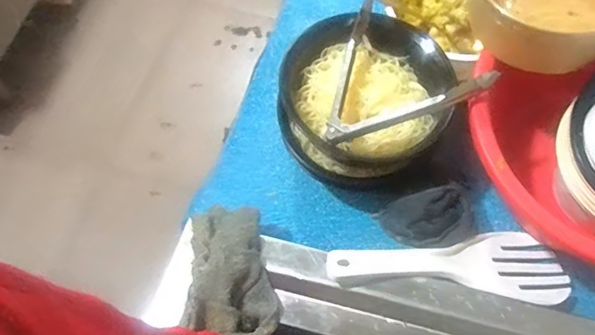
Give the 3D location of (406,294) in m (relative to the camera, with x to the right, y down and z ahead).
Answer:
(0.102, 0.118, 0.466)

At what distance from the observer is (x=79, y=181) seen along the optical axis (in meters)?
1.451

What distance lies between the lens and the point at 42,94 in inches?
62.65

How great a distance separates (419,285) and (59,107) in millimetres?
1379

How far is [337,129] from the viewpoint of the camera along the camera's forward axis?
0.468m

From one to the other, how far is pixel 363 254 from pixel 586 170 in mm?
224

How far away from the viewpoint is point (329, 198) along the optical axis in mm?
571

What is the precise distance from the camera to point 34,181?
1.467 metres

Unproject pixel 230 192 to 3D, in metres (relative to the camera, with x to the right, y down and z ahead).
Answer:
(-0.071, 0.029, 0.576)

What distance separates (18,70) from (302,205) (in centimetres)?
142.5

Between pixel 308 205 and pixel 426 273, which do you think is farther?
pixel 308 205

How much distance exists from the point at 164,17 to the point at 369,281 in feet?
4.642

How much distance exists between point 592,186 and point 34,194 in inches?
53.96

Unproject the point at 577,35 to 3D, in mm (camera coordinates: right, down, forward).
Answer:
(247, -116, 438)

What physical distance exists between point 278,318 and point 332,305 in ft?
0.170

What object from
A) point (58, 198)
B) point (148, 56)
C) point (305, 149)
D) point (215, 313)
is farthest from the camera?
point (148, 56)

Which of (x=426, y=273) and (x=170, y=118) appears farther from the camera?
(x=170, y=118)

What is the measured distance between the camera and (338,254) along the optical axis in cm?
47.0

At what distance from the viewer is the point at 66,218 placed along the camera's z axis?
139.2cm

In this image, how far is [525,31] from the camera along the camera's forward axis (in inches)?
17.62

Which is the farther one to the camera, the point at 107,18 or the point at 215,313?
the point at 107,18

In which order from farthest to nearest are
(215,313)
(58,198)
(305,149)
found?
(58,198), (305,149), (215,313)

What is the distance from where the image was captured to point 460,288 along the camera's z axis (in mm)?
466
